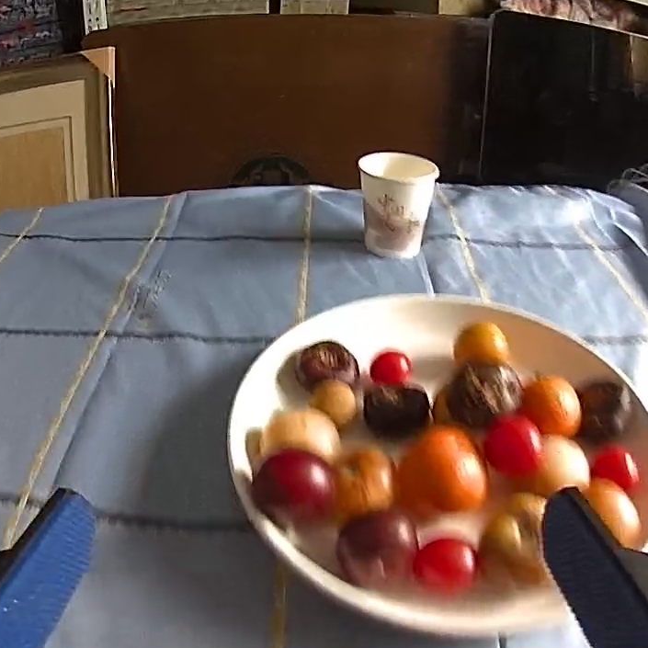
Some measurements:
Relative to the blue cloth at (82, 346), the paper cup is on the right in the image.
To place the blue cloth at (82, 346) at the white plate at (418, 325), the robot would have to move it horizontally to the right in the image.
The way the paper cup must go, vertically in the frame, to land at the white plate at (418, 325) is down.
